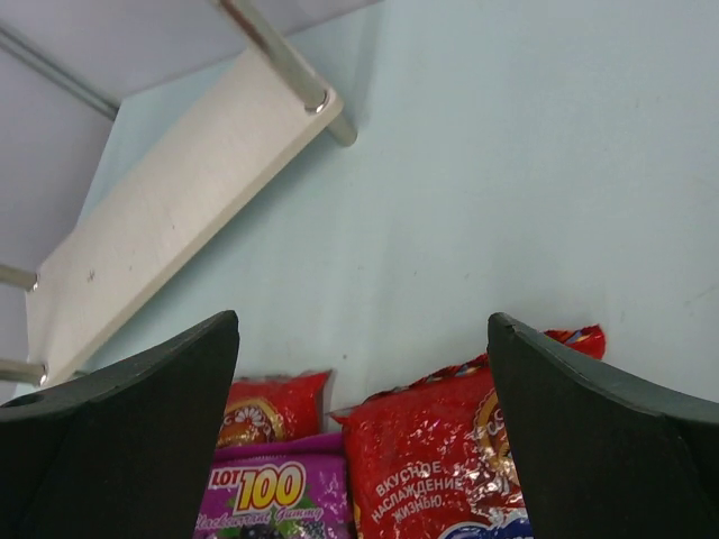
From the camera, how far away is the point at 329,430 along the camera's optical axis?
0.38 m

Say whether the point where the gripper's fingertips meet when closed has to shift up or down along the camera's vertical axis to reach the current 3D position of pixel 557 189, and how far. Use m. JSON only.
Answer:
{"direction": "up", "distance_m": 0.085}

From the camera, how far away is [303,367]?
42.3 cm

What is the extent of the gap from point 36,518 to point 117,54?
0.84 metres

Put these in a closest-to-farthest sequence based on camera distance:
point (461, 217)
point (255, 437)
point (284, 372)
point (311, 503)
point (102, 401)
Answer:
1. point (102, 401)
2. point (311, 503)
3. point (255, 437)
4. point (461, 217)
5. point (284, 372)

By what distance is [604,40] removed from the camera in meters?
0.38

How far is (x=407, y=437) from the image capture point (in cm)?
30.6

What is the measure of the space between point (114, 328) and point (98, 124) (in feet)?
1.68

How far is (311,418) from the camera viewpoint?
14.75 inches

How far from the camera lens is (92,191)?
76.1 cm

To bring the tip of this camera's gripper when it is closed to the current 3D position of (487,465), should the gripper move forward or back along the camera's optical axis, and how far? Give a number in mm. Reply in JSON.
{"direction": "forward", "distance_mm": 127}

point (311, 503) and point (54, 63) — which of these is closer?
point (311, 503)

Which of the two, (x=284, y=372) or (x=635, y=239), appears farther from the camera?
(x=284, y=372)

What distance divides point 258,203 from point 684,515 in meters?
0.52

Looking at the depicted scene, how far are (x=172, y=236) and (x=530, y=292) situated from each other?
37.8 centimetres

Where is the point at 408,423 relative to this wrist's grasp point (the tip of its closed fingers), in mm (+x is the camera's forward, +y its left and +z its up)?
(160, -32, -90)

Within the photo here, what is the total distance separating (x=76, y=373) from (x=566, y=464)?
64.1 centimetres

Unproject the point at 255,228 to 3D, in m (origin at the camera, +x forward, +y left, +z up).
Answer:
(0.522, 0.129, 0.052)

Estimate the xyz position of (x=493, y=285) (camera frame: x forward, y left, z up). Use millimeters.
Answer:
(359, -105, -11)

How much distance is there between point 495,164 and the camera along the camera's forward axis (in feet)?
1.30

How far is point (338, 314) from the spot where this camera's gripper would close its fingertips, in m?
0.28

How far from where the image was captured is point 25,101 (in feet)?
2.38

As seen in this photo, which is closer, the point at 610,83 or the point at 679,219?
the point at 679,219

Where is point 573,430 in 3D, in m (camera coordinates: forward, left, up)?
(0.087, -0.042, -0.032)

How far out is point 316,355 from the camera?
0.42 meters

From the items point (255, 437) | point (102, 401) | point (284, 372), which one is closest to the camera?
point (102, 401)

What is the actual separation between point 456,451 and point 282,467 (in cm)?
12.6
